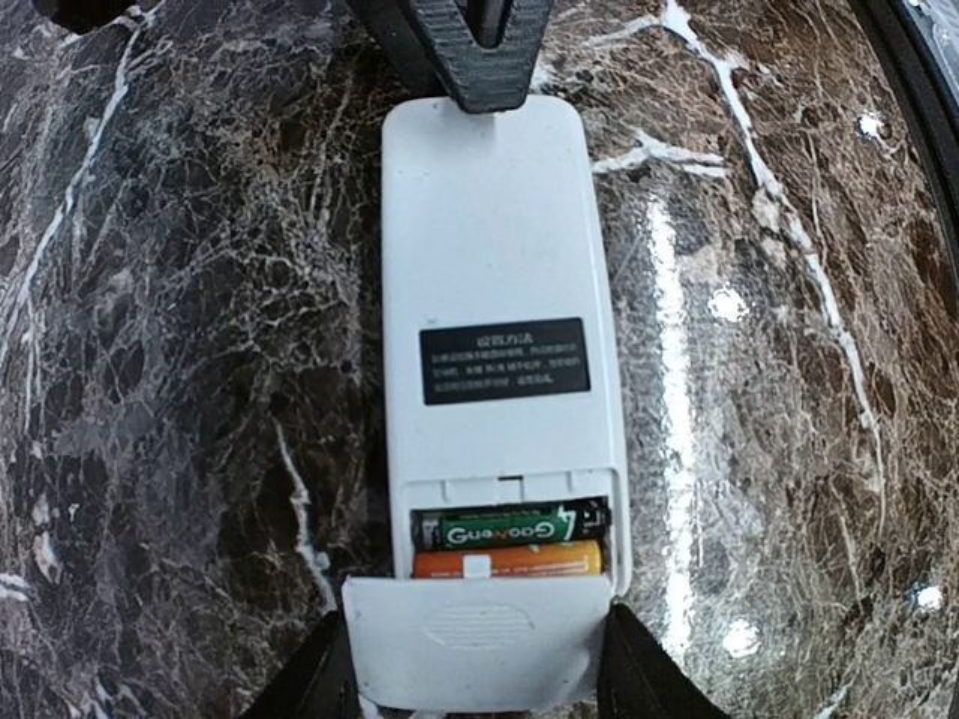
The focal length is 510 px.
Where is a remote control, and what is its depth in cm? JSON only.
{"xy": [493, 255], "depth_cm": 11.7}
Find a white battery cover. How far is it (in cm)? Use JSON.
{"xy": [477, 638], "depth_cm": 8.6}
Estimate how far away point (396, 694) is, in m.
0.087
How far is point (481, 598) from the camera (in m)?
0.085
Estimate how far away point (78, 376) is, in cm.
13.0
